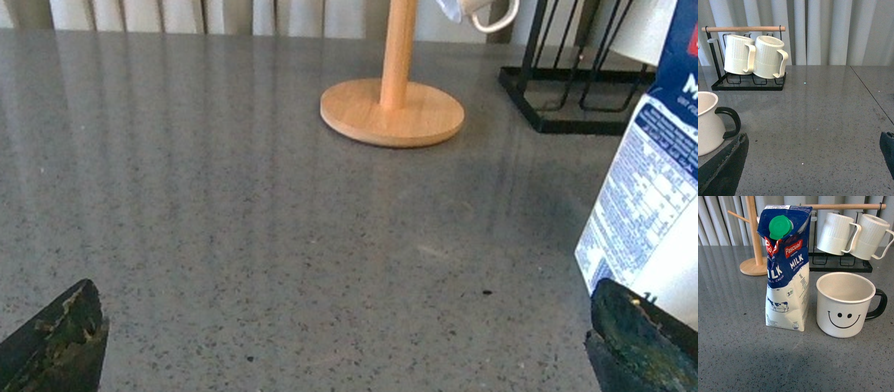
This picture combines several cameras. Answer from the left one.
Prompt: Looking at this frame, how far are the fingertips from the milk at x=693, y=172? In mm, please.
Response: 232 mm

